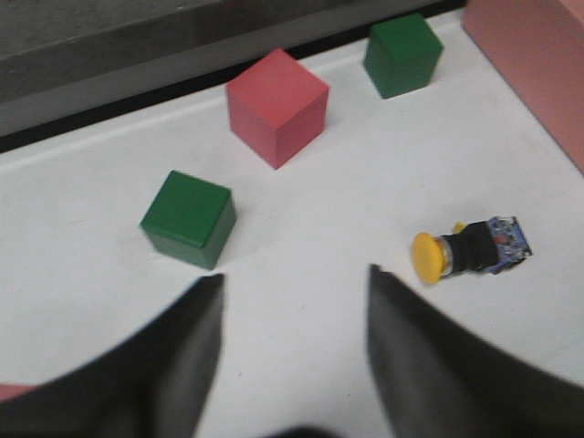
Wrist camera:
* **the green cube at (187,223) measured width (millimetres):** 61
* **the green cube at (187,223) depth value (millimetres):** 306
